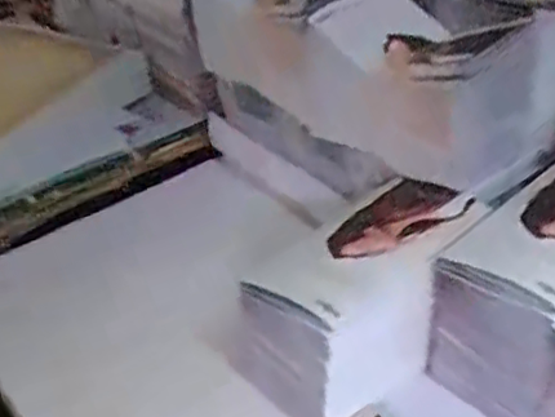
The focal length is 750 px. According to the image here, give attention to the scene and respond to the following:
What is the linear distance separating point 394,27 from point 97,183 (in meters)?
0.359

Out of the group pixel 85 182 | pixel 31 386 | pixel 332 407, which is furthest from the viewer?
pixel 85 182

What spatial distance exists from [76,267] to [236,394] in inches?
12.57

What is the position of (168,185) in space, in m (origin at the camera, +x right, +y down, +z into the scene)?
(-0.125, -0.025, 0.893)

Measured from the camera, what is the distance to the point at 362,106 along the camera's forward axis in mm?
713

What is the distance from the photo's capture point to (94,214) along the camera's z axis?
2.836 ft

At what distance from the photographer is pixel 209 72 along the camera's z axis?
2.950ft

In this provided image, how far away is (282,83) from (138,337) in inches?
10.62

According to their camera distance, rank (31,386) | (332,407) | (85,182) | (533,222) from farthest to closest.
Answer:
(85,182) > (31,386) > (332,407) > (533,222)

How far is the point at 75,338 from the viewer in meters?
0.697

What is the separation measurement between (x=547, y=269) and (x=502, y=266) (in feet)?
0.103

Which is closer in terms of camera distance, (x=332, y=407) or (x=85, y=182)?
(x=332, y=407)

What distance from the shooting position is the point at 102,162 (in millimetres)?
831

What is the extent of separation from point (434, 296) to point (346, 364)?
0.312 ft

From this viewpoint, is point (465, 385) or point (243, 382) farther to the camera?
point (243, 382)

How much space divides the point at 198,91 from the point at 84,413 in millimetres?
427

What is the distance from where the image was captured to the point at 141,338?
2.233 feet

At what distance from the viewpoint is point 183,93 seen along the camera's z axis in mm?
937

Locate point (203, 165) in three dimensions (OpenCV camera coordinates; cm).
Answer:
(-8.6, -4.8, 90.2)

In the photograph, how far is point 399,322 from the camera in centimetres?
58.1

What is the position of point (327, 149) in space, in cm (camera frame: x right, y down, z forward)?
(5.0, -5.8, 75.1)

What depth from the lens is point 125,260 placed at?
93.7 centimetres
